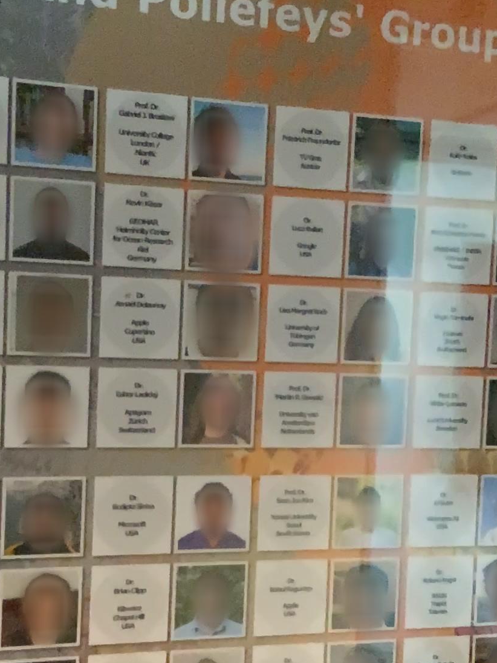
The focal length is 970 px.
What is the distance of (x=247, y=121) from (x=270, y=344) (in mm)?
200

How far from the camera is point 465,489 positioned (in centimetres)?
95

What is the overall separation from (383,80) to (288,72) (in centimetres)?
9

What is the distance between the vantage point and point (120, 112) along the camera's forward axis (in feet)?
2.77

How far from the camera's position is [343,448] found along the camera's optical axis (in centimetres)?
91

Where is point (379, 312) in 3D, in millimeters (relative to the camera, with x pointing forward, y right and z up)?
(916, 122, 18)

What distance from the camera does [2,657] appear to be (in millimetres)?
830

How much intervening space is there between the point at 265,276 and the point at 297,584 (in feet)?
0.95

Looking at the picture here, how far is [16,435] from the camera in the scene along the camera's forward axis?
827 millimetres

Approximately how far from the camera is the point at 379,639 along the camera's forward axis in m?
0.93

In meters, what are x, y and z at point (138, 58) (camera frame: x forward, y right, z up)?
(0.85, -0.09, 0.24)

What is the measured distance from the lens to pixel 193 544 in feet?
2.87

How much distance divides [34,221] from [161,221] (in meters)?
0.11

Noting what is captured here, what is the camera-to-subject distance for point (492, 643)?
963 millimetres

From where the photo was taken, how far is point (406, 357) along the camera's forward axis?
926 millimetres

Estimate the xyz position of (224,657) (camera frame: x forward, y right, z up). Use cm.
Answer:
(89, -2, -30)
